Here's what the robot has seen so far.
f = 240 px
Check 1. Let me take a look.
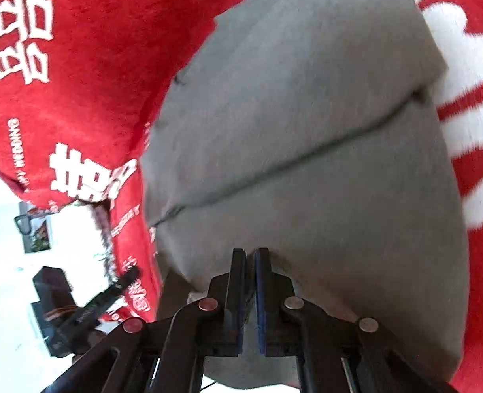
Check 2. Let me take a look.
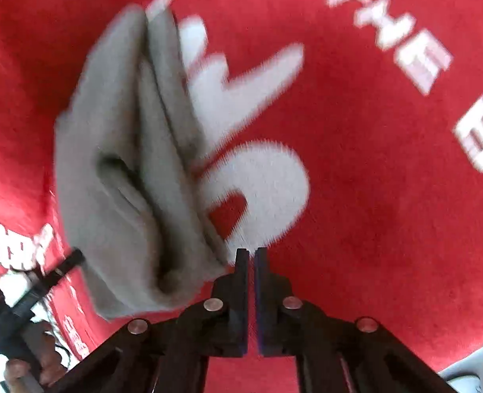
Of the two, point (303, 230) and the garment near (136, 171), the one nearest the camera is point (303, 230).
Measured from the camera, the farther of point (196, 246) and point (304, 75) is point (196, 246).
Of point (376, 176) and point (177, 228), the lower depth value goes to point (376, 176).
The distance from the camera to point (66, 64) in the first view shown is 24.8 centimeters.
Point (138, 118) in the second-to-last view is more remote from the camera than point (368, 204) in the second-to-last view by 29.6 centimeters.
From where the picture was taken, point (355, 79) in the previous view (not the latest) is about 12.3 centimeters away.
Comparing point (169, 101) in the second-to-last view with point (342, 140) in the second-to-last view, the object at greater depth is point (169, 101) in the second-to-last view.
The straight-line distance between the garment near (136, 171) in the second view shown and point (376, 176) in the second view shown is 15.6 centimeters.
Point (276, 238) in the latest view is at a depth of 14.1 centimeters.
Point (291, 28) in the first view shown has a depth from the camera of 15.7 centimeters.
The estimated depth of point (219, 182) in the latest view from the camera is 16.0 centimeters.
